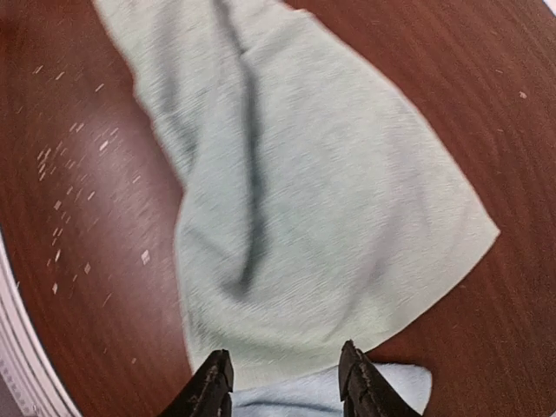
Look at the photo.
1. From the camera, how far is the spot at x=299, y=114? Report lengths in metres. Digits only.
0.208
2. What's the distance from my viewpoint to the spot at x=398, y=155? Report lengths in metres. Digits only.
0.200
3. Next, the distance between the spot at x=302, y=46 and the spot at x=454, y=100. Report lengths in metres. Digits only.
0.130
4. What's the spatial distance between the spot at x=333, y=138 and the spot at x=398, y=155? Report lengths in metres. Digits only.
0.049
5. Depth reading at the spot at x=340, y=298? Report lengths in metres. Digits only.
0.195
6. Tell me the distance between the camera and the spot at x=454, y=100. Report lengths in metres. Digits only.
0.199
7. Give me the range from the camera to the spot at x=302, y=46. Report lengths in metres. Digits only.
0.212
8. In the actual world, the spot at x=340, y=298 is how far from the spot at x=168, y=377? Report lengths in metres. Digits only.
0.154
